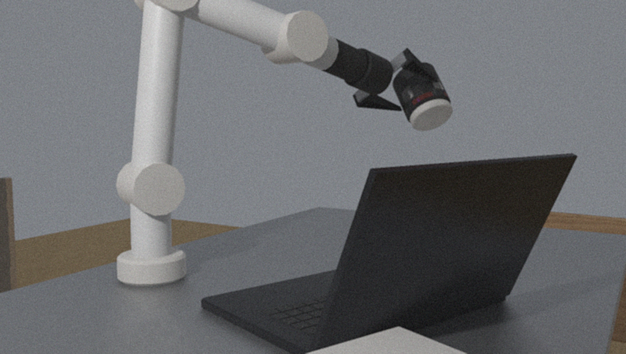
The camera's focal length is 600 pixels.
deeper object, the laptop at pixel (411, 254) vs the jar at pixel (422, 99) - the jar
deeper object, the spot at (185, 246) vs the spot at (392, 304) - the spot at (185, 246)
real distance the spot at (480, 255) to the laptop at pixel (411, 254) - 129mm
sensor-to-spot at (463, 280) distance - 674mm
